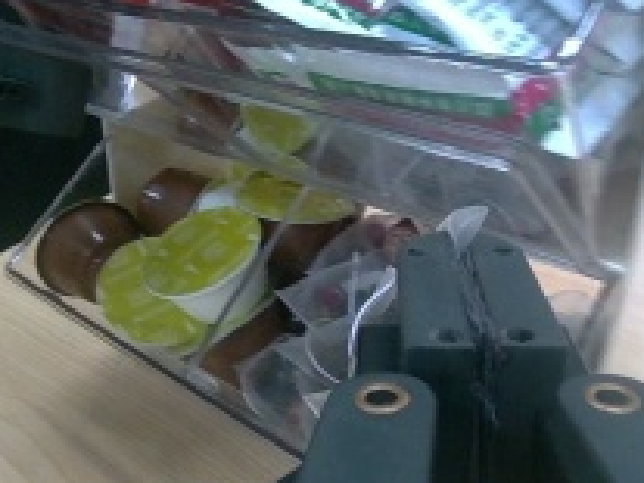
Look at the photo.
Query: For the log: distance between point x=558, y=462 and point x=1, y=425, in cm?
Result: Approximately 35.1 centimeters.
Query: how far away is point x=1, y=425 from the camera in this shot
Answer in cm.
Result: 36.0 centimeters, roughly.
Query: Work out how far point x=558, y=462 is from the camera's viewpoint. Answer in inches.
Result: Looks like 2.7 inches.
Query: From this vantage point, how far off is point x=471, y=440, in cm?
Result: Somewhere near 8.0 centimeters.
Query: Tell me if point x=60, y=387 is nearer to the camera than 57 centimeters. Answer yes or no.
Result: Yes.
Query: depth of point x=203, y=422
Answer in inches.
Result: Somewhere near 13.3 inches.
